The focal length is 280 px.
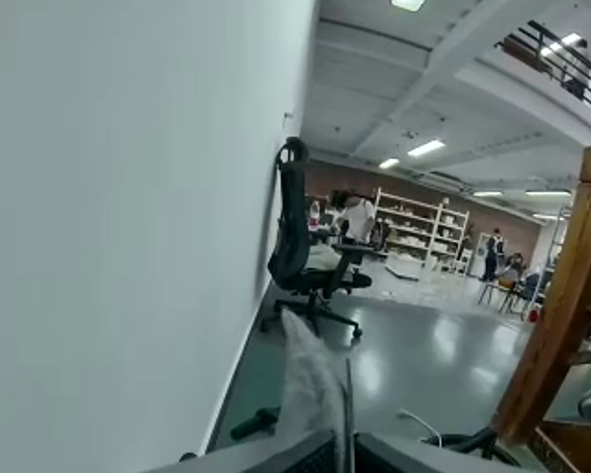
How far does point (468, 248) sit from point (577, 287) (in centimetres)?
432.5

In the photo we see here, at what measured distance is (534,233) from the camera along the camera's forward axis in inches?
172.99

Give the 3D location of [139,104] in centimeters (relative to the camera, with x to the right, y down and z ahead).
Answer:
(-17.8, -15.5, 30.3)

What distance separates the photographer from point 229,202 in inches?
31.36

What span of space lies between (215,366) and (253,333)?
32.61 inches

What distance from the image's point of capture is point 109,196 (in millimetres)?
280

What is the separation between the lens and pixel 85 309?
0.25 meters

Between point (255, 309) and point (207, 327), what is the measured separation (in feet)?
3.33

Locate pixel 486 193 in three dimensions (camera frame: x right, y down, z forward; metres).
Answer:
(3.337, -0.917, 4.340)

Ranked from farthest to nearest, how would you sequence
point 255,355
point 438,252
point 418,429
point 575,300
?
point 438,252
point 255,355
point 418,429
point 575,300

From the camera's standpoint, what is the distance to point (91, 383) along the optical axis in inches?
9.57

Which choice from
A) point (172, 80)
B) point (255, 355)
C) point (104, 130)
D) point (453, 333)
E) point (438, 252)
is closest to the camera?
point (104, 130)

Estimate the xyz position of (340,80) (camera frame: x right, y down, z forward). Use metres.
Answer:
(0.542, -2.101, 3.597)

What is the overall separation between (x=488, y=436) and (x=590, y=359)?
51.4 cm

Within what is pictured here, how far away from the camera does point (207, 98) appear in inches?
19.65

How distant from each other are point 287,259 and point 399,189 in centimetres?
388.1

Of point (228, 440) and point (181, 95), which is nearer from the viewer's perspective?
point (181, 95)

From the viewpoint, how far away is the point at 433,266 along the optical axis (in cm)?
452.1

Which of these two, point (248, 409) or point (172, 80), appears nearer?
point (172, 80)

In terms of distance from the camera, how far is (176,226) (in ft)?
1.54

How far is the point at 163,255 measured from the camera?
42.7 cm

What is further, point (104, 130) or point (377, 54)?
point (377, 54)

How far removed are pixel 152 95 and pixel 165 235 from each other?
20.1 centimetres
